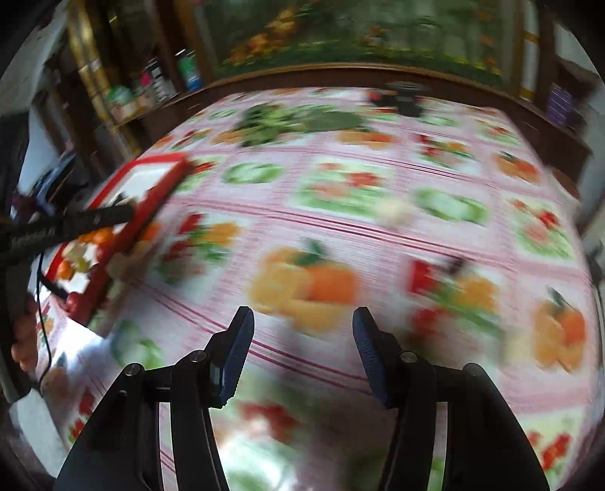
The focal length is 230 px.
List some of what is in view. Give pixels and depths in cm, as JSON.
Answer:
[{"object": "tablecloth", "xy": [340, 234], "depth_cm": 20.2}]

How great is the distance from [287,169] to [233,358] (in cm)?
24.1

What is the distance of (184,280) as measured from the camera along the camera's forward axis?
0.20 meters

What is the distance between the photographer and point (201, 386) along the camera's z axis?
64 mm

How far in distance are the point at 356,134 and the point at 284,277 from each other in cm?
25.2

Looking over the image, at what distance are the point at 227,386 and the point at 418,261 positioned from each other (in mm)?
165

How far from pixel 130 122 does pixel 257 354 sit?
7.445 feet

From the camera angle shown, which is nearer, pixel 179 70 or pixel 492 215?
pixel 492 215

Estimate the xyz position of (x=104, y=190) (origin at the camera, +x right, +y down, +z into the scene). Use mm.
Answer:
(-387, -122, 325)

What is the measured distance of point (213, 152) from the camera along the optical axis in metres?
0.35

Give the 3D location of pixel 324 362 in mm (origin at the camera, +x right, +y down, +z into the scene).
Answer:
(16, 73, 141)

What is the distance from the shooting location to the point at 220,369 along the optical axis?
7.1cm

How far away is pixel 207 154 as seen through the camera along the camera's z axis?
354mm

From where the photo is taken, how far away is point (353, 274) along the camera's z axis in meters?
0.18

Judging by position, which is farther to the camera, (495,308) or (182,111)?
(182,111)

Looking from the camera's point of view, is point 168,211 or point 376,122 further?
point 376,122

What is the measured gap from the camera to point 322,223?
0.21m

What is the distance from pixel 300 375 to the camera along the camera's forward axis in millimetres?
138
